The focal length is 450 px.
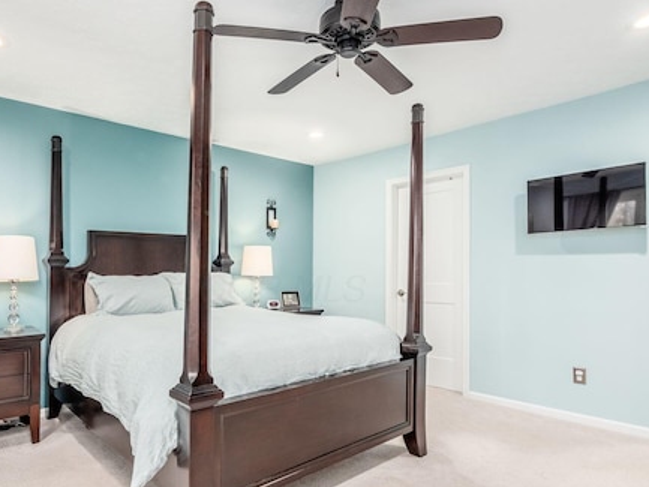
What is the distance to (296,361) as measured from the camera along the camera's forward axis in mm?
2164

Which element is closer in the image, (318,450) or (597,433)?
(318,450)

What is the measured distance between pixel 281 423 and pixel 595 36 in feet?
9.07

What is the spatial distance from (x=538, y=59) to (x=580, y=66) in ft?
1.17

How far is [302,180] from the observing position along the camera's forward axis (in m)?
5.67

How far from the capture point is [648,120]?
3.57m

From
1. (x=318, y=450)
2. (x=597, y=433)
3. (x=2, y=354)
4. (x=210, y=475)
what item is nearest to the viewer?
(x=210, y=475)

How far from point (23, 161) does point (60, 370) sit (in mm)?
1683

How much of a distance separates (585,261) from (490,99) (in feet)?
4.79

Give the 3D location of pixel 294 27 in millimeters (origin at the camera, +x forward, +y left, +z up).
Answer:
(2588, 185, 1177)

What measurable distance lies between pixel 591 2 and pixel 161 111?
291 centimetres

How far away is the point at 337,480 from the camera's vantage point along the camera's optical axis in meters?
2.45

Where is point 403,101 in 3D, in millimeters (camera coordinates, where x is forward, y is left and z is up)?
(3728, -592, 1094)

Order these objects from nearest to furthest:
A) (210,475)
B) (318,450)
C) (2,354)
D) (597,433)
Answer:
(210,475), (318,450), (2,354), (597,433)

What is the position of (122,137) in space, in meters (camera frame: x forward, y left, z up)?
(3.94, 1.84, 0.95)

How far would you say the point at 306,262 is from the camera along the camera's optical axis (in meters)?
5.66

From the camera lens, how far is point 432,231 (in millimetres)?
4792

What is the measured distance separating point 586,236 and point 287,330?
8.66 feet

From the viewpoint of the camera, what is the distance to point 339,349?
242cm

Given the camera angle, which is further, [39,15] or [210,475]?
[39,15]

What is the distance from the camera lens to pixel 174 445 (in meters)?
1.65

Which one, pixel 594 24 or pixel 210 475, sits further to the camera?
pixel 594 24

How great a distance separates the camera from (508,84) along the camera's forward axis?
3.50m
